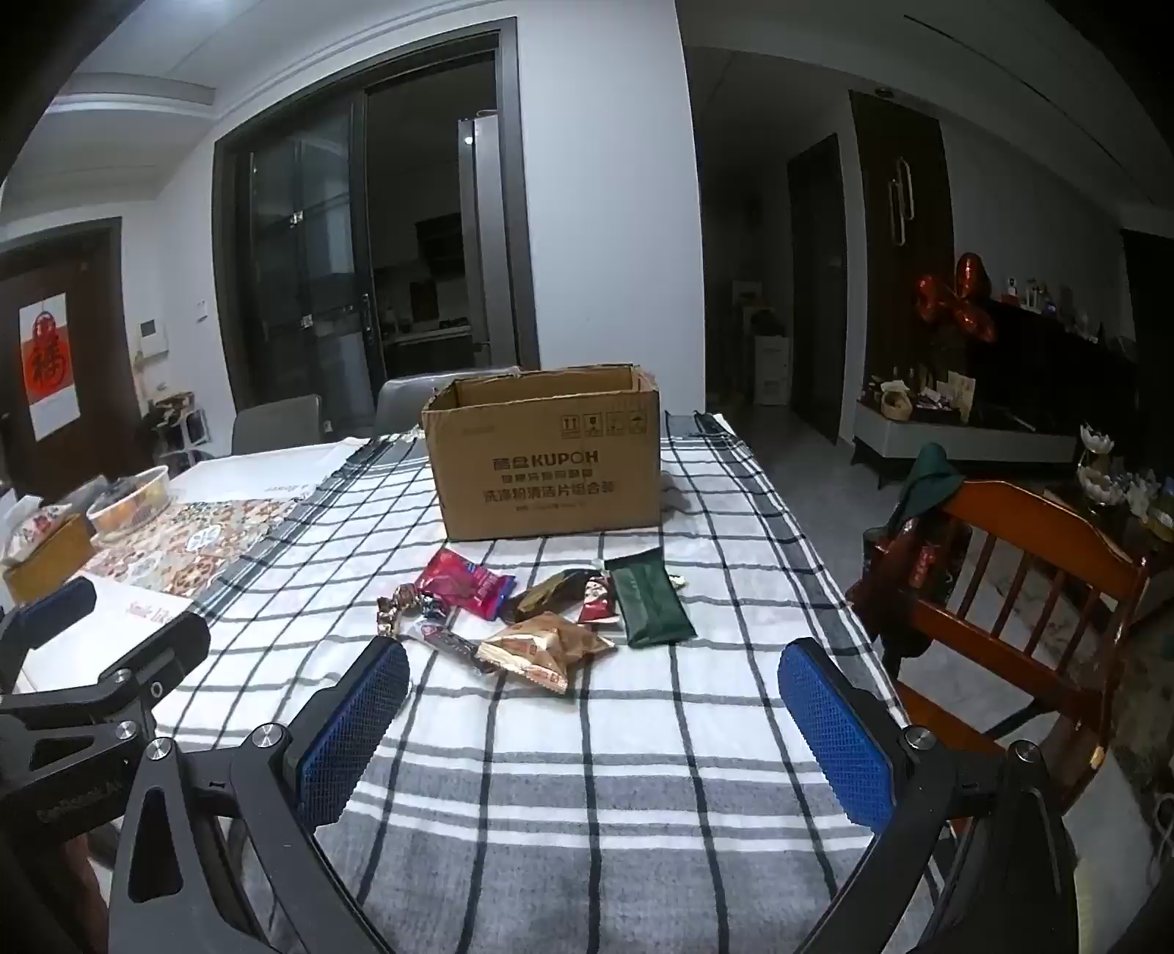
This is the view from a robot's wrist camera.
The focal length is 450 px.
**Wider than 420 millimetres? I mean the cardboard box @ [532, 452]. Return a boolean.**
False

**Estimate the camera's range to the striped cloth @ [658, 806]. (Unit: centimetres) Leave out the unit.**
21

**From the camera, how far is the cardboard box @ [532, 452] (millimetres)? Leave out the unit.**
435

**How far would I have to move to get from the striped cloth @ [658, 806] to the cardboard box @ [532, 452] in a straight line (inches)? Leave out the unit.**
13

